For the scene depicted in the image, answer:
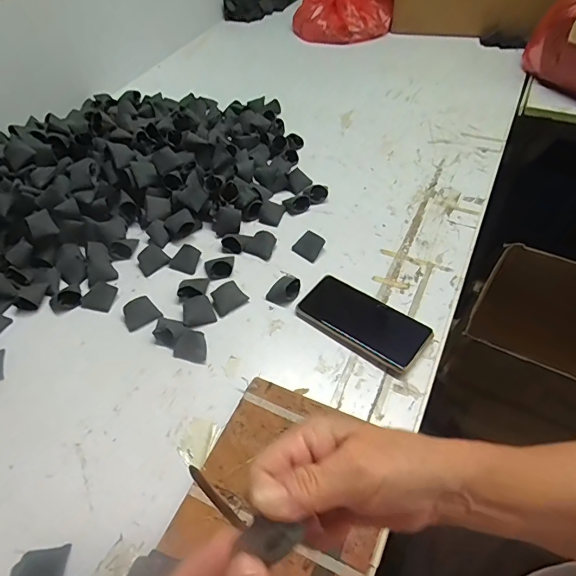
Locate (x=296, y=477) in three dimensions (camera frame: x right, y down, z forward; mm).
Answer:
(4, 94, 215)

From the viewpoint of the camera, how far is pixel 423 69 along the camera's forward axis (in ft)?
3.017

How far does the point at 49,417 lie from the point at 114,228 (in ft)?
0.954

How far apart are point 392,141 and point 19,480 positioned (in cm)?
75.9

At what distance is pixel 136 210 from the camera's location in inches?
27.37

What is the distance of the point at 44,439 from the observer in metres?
0.482

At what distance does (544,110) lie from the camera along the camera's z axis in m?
0.817

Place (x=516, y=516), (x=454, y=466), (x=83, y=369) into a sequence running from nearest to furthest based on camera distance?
1. (x=454, y=466)
2. (x=516, y=516)
3. (x=83, y=369)

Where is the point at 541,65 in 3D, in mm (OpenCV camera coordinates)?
(484, -425, 830)

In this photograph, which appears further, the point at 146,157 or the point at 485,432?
the point at 485,432

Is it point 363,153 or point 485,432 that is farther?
point 485,432

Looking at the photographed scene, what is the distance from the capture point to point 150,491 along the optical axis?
1.432 ft

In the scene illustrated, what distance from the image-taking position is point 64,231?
64.9cm

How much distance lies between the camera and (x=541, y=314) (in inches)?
45.41

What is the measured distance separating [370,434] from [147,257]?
1.624ft

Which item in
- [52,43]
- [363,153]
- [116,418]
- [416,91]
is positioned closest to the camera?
[116,418]

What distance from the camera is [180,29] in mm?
1206

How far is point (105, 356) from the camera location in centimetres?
55.4

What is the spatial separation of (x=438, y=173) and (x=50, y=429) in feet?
2.232

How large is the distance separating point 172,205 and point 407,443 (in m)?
0.556

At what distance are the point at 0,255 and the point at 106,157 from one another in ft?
0.722

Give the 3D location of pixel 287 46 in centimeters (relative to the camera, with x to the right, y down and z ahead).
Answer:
(-0.1, -62.1, 111.5)
